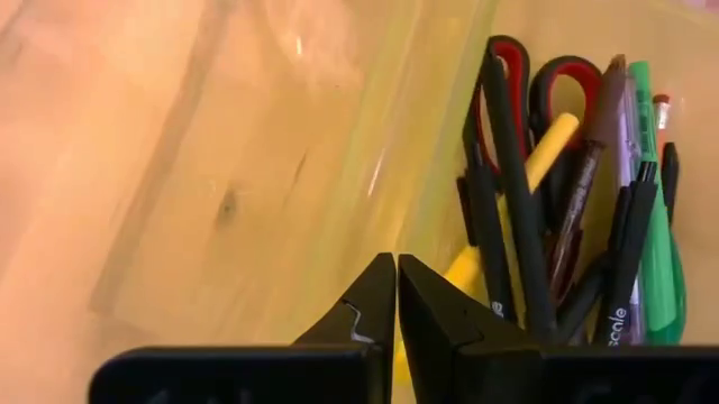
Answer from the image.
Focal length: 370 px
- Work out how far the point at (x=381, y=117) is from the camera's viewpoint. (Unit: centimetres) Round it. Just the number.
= 19
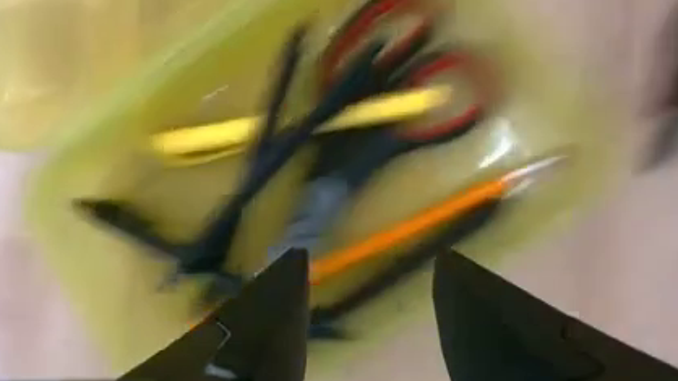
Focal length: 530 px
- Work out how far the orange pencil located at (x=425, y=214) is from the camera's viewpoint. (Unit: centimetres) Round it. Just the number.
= 24
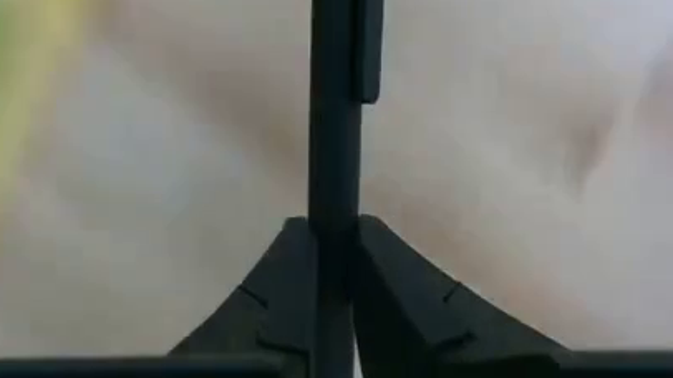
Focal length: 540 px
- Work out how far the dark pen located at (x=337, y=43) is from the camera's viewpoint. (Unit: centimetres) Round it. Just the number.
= 9
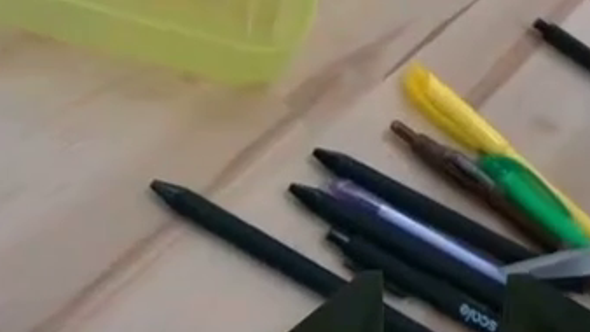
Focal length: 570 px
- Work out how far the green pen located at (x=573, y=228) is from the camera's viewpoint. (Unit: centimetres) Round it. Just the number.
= 26
